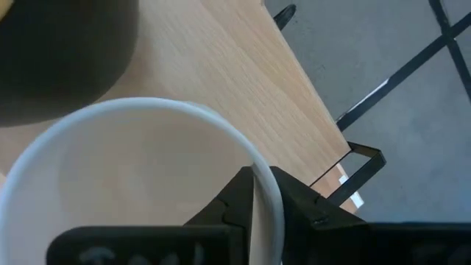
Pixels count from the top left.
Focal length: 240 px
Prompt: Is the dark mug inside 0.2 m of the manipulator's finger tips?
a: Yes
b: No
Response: a

